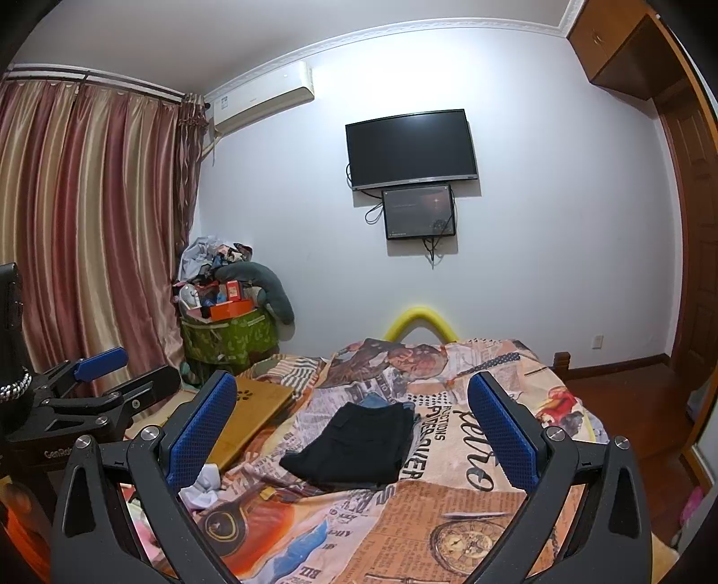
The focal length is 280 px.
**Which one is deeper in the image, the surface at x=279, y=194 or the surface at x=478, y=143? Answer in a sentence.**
Between the surface at x=478, y=143 and the surface at x=279, y=194, the one lying at greater depth is the surface at x=279, y=194.

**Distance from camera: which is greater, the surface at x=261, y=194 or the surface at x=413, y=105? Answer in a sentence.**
Of the surface at x=261, y=194 and the surface at x=413, y=105, the one sitting further away is the surface at x=261, y=194.

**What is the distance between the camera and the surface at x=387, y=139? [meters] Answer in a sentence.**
The surface at x=387, y=139 lies at roughly 1.40 metres from the camera.

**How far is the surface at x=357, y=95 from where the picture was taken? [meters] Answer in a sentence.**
The surface at x=357, y=95 is at a depth of 1.42 metres.

